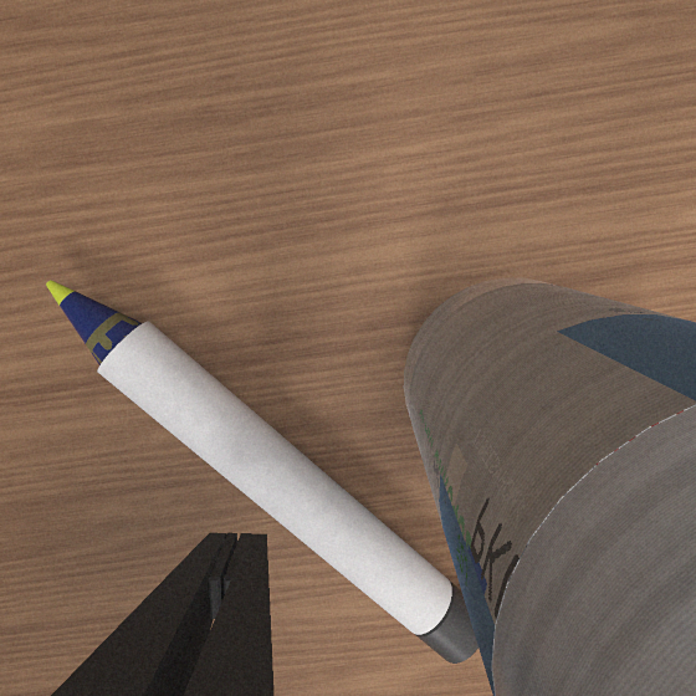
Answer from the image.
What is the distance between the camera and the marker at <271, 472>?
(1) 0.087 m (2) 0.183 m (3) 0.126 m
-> 3
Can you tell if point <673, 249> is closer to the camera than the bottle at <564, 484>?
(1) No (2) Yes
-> 1
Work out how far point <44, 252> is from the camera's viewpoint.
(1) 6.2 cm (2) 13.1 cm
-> 2
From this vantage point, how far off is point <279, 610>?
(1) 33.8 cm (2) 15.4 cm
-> 2
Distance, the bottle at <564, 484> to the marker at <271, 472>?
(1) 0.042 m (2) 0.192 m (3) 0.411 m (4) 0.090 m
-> 4
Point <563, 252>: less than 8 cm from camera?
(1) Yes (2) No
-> 2
